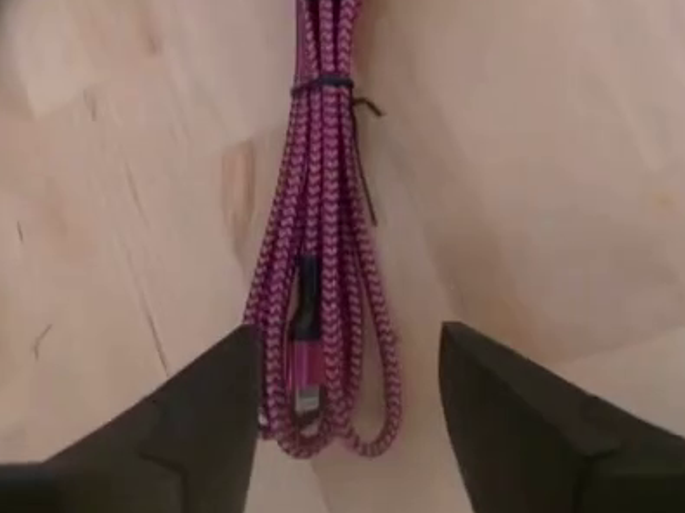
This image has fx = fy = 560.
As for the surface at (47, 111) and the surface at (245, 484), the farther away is the surface at (47, 111).
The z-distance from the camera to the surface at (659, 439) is 2.7 inches.
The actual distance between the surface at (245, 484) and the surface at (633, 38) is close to 4.8 inches.
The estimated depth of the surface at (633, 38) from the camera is 5.1 inches.
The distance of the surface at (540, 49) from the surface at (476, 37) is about 0.6 inches.
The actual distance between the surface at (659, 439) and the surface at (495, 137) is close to 3.2 inches.
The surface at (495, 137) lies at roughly 5.2 inches from the camera.
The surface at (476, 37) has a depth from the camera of 5.3 inches.
